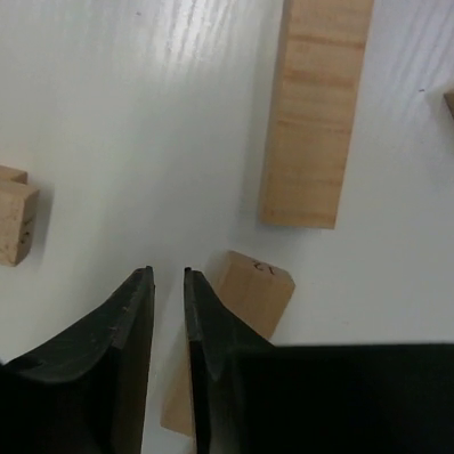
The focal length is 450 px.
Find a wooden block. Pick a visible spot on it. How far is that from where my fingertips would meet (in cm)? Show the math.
Where the fingertips would meet: pixel (166, 282), depth ≈ 14.9 cm
Wooden block: pixel (325, 23), depth ≈ 13.3 cm
Ahead = object depth − fingertip depth = 13.3 − 14.9 = -1.6 cm
Right of the fingertips ≈ 4.8 cm
Down from the fingertips ≈ -7.9 cm
Total distance = √(ahead² + right² + down²) = √((-1.6)² + 4.8² + (-7.9)²) = 9.4 cm
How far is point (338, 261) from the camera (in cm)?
16.7
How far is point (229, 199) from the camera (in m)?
0.162
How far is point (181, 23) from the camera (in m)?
0.146
